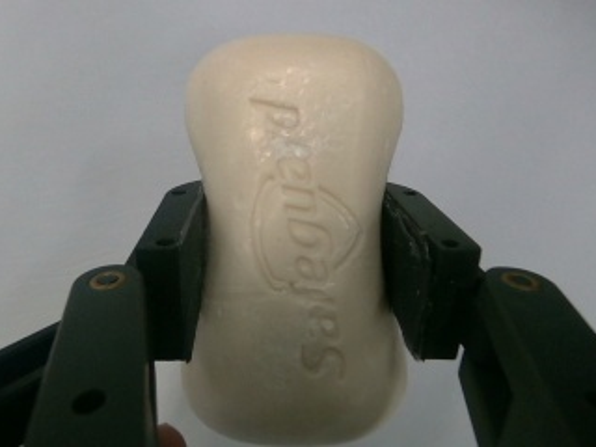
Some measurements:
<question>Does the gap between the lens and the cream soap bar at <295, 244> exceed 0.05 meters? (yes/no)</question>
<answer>Yes.</answer>
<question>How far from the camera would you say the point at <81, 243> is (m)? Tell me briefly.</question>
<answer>0.143 meters from the camera.</answer>
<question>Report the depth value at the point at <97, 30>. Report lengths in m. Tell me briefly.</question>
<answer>Roughly 0.153 meters.</answer>
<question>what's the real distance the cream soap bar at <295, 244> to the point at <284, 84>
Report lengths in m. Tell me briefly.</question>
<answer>My estimate is 0.031 meters.</answer>
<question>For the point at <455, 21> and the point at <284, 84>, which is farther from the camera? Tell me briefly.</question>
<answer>I think the point at <455, 21>.</answer>
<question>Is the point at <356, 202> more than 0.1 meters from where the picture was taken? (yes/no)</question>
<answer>No.</answer>
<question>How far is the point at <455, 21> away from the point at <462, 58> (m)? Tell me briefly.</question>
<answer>0.017 meters or so.</answer>
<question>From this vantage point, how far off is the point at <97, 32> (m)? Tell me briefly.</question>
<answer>0.153 meters, roughly.</answer>
